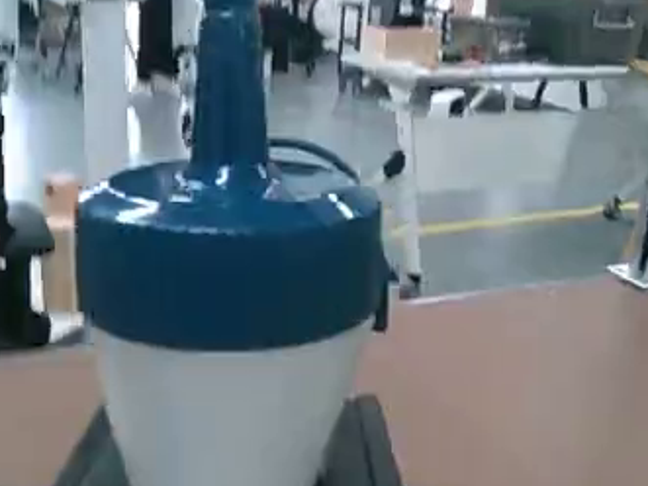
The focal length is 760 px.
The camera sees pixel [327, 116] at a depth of 5.23 m.
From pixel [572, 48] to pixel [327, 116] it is 2.85 m.
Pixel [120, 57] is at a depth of 1.99 m.
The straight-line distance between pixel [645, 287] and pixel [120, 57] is 1.61 m.
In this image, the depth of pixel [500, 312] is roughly 0.67 m.
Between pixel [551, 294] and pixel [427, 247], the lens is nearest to pixel [551, 294].
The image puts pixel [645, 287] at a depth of 0.74 m.
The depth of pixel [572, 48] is 2.50 m.
